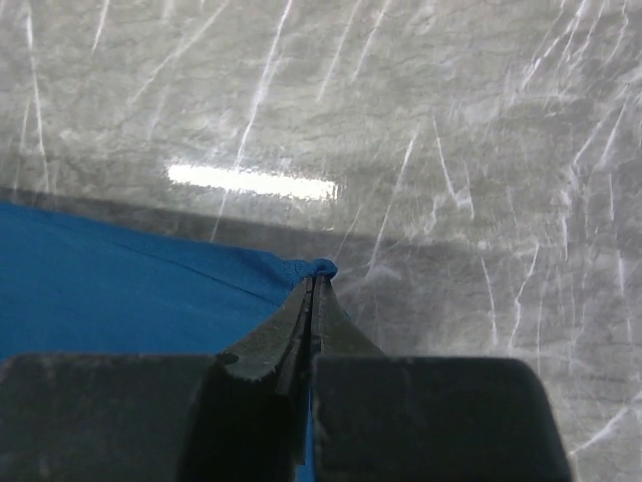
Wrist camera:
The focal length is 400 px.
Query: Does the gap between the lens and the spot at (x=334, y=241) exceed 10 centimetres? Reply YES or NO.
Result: YES.
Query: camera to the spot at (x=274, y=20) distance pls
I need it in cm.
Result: It's roughly 26.6 centimetres from the lens.
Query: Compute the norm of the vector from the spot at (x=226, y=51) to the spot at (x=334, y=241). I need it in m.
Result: ~0.155 metres
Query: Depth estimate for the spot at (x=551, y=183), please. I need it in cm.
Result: 23.2 centimetres.
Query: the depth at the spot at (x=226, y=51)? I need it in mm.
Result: Somewhere near 278 millimetres.
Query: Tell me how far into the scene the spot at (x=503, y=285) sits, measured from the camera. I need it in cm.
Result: Maybe 24.5 centimetres.
